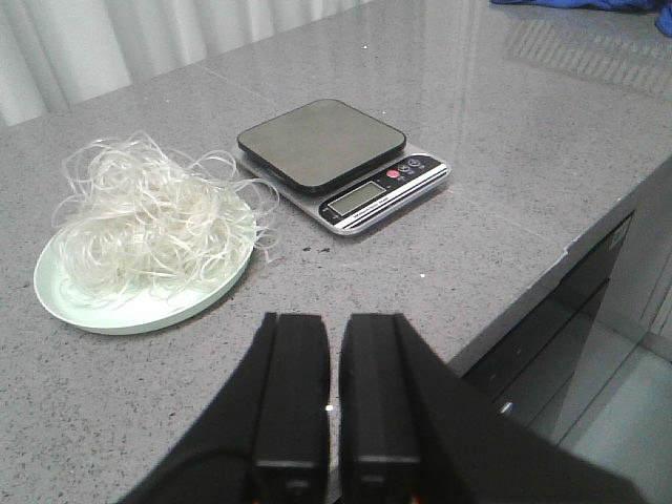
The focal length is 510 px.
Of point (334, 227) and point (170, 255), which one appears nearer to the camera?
point (170, 255)

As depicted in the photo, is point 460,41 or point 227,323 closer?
point 227,323

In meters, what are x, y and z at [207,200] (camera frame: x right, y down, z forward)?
(-0.105, -0.023, 0.417)

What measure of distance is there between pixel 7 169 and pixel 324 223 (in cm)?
41.1

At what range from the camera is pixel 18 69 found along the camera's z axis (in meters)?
0.680

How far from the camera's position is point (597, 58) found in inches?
28.58

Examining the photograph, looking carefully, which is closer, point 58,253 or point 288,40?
point 58,253

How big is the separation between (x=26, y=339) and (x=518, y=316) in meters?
0.382

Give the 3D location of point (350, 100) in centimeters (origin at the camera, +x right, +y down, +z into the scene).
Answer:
(1.8, -17.0, 68.2)

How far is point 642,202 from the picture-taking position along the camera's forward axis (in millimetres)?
529

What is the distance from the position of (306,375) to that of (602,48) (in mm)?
818

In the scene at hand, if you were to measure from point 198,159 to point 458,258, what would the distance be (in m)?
0.322

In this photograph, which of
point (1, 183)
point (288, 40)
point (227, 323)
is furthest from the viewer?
point (288, 40)

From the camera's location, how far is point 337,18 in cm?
95.2

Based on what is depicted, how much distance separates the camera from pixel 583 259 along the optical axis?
1.565 ft

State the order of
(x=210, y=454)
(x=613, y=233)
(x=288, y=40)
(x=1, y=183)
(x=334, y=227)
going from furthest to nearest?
(x=288, y=40), (x=1, y=183), (x=613, y=233), (x=334, y=227), (x=210, y=454)

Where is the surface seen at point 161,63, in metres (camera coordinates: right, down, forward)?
(-0.275, -0.259, 0.812)

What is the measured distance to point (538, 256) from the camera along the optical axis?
426mm

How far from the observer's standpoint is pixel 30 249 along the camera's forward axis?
483mm

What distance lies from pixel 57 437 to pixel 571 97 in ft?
2.084

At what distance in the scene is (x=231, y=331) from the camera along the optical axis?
38.9 centimetres

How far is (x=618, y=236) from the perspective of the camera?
0.556 meters

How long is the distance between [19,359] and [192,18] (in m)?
0.591
